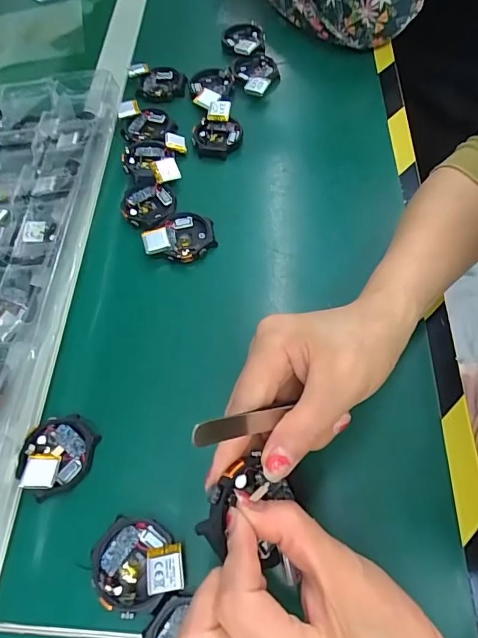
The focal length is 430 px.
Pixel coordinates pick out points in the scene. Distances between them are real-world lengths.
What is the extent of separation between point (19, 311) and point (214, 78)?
1.060 ft

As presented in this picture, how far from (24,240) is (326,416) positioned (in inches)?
12.26

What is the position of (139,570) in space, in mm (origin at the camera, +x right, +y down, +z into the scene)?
(-61, 153, 261)

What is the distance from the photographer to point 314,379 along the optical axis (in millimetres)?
203

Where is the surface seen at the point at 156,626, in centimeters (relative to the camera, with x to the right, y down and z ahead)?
(-4.6, 17.3, 24.1)

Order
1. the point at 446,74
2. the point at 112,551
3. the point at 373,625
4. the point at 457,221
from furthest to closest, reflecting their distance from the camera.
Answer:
the point at 446,74 > the point at 457,221 > the point at 112,551 > the point at 373,625

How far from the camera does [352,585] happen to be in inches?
6.91

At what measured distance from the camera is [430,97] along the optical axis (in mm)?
633

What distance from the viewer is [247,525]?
180 millimetres

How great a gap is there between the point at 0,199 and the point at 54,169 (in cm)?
5.8

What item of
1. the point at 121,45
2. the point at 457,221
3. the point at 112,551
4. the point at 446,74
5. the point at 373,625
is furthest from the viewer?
the point at 121,45

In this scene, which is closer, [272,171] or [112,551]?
[112,551]

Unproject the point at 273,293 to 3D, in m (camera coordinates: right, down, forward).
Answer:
(0.028, -0.021, 0.352)

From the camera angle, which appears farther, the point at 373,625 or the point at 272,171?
the point at 272,171

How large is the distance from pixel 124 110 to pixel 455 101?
0.510 meters

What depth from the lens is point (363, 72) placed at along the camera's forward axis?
19.14 inches

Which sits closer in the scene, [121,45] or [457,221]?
[457,221]

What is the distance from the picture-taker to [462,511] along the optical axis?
0.265 m

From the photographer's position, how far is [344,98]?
1.609ft

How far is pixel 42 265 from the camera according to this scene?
36.5cm

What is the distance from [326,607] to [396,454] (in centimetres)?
13.9

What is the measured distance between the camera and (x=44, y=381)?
0.312 m

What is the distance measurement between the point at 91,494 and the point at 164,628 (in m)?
0.099
